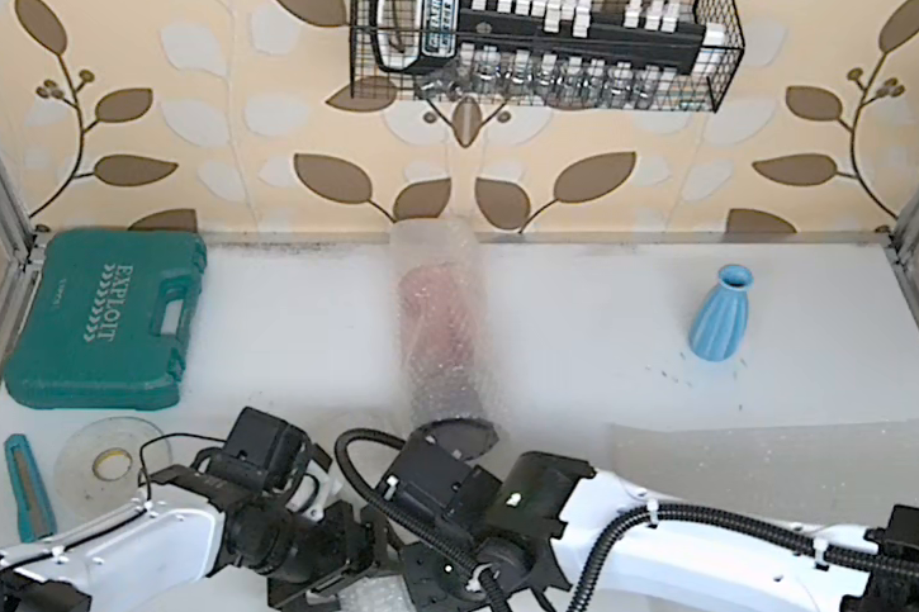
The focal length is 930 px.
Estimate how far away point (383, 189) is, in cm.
120.5
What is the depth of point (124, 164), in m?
1.168
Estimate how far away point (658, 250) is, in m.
1.231
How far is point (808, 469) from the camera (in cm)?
101.1
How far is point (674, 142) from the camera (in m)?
1.142
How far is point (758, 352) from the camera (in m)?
1.113
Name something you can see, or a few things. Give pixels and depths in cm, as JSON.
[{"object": "green plastic tool case", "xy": [107, 318], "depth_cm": 108.3}, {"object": "bubble wrapped red vase", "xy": [441, 276], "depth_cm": 105.9}, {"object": "black socket tool set", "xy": [519, 38], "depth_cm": 86.2}]
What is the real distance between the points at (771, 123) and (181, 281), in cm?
73.8
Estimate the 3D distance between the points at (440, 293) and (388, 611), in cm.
37.1
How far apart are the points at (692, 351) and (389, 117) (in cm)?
45.5
